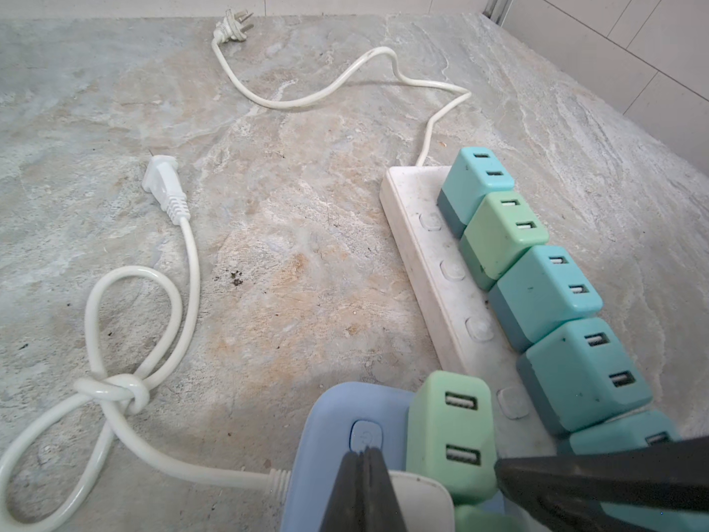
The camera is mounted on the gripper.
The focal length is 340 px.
> Tell which is farther away: the spot at (x=465, y=103) or the white power strip at pixel (x=434, y=273).
A. the spot at (x=465, y=103)
B. the white power strip at pixel (x=434, y=273)
A
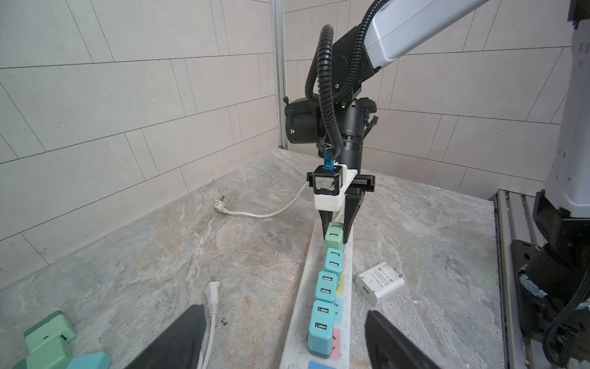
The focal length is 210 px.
> Tell which is farther away: the spot at (x=267, y=205) or the spot at (x=406, y=329).
A. the spot at (x=267, y=205)
B. the spot at (x=406, y=329)
A
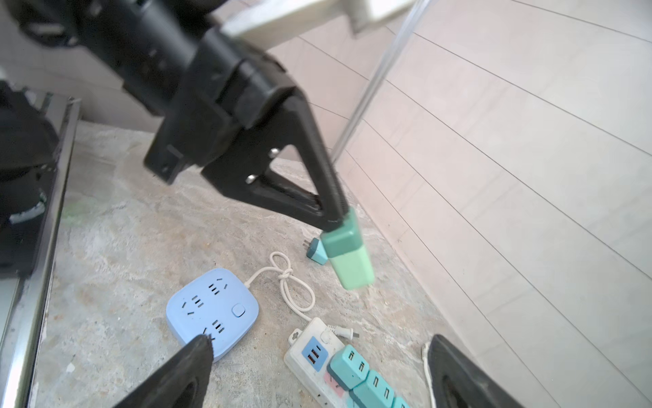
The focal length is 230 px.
> Tell which is farther away: the spot at (x=47, y=366) or the spot at (x=385, y=156).
A. the spot at (x=47, y=366)
B. the spot at (x=385, y=156)
B
